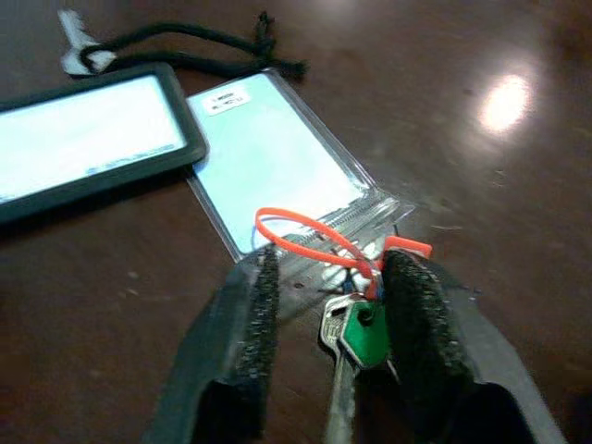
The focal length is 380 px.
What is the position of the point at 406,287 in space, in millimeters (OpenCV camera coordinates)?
(27, 17, 93)

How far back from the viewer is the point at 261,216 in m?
0.131

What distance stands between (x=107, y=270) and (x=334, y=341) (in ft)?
0.243

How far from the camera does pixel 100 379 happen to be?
0.102 m

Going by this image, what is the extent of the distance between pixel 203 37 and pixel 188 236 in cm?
10.1

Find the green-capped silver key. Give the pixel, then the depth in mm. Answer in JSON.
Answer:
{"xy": [356, 339], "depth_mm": 109}

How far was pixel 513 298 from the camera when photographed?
118mm

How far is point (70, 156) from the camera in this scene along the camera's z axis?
0.431ft

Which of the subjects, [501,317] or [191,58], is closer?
[501,317]

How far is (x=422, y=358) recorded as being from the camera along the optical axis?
0.259ft

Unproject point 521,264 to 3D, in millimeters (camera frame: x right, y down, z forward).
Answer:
(74, 15, 124)

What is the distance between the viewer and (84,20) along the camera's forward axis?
18.0 cm

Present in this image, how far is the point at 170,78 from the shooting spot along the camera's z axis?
16.0 centimetres

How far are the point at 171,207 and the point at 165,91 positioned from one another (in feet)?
0.180

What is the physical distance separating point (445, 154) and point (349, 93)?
0.160 ft

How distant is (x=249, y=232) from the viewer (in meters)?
0.128

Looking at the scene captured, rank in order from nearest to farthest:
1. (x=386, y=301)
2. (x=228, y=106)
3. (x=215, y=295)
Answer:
(x=215, y=295) → (x=386, y=301) → (x=228, y=106)

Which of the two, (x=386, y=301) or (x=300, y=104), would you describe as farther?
(x=300, y=104)
